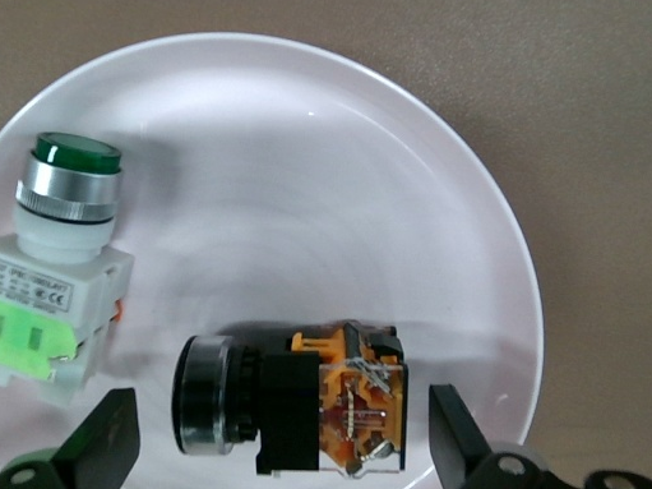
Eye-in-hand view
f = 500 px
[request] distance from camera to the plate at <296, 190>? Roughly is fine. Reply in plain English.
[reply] The plate at <296, 190> sits about 155 millimeters away.
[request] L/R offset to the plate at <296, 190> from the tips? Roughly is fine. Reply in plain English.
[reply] 5 millimeters to the right, roughly.
